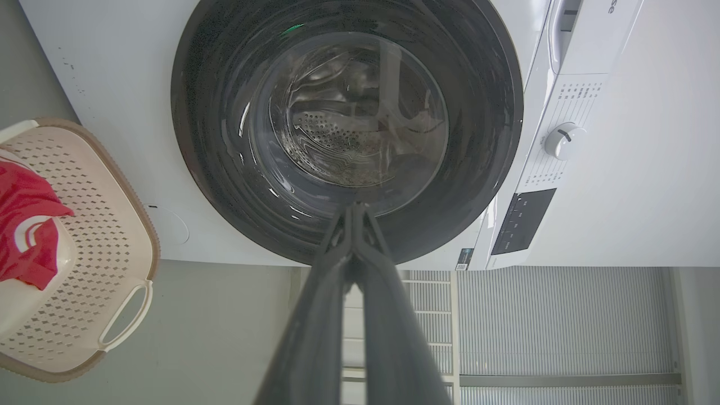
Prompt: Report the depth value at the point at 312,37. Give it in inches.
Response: Around 14.3 in

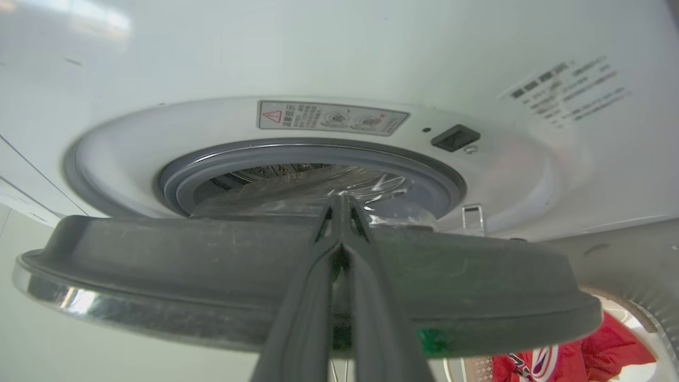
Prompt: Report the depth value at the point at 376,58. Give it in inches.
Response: Around 4.0 in

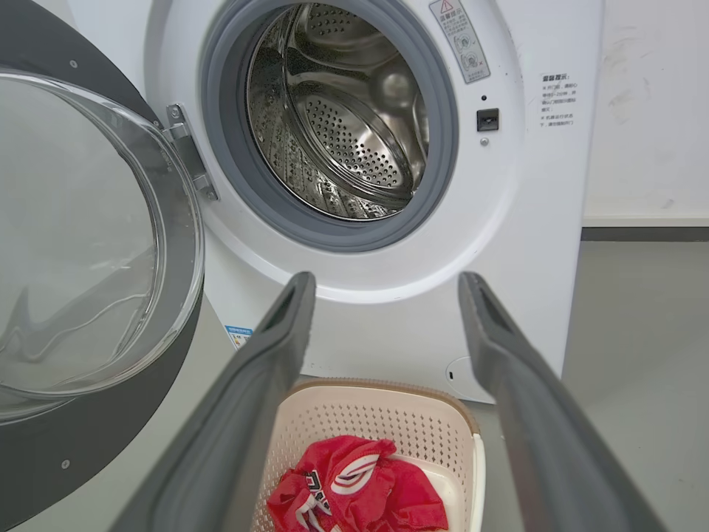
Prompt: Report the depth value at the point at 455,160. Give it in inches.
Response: Around 16.2 in

